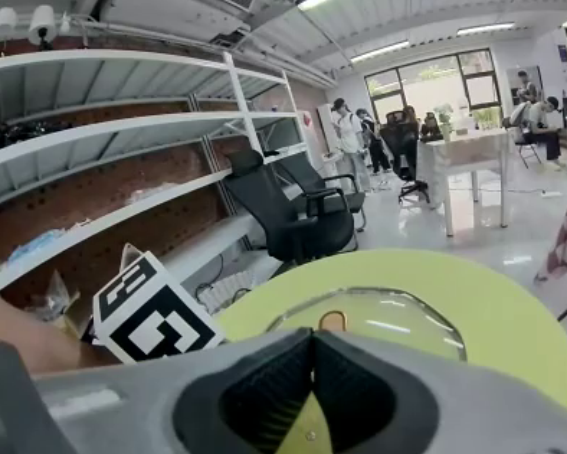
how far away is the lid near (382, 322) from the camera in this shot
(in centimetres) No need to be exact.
Around 30 cm.
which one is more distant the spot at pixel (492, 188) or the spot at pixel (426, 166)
The spot at pixel (492, 188).
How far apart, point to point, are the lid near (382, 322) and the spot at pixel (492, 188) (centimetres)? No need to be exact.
Around 295 cm.
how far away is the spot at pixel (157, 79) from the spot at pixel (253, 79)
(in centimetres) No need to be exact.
Around 98 cm.
